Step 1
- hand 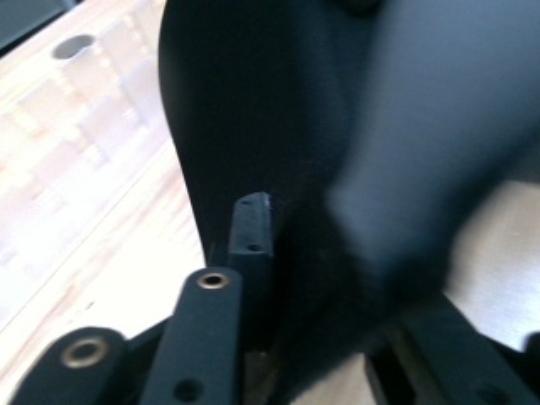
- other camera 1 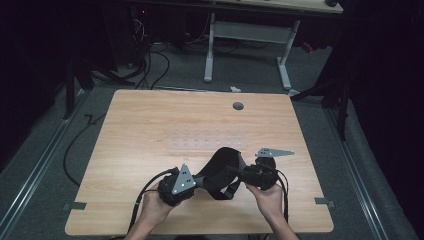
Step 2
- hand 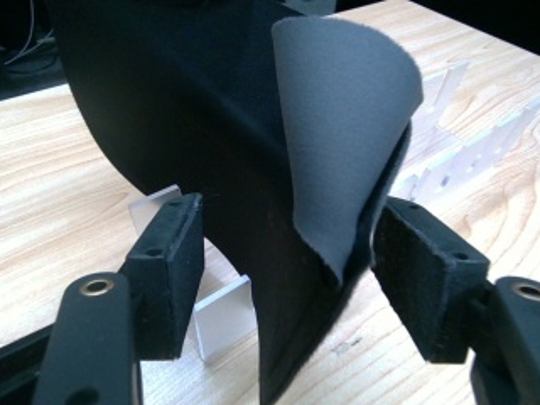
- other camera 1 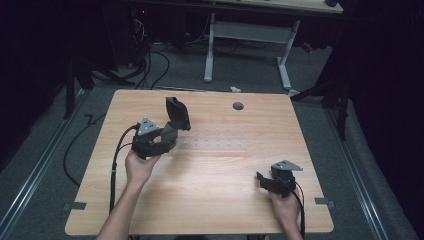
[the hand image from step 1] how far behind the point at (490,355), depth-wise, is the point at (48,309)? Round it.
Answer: 16 cm.
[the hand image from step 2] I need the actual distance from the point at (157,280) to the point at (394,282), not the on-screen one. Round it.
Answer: 6 cm.
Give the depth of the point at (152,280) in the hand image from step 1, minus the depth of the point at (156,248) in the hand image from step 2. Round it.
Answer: 18 cm.
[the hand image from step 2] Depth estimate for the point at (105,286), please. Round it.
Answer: 7 cm.
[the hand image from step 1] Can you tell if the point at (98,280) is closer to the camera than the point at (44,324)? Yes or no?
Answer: No.
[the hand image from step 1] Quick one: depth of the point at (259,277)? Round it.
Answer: 8 cm.
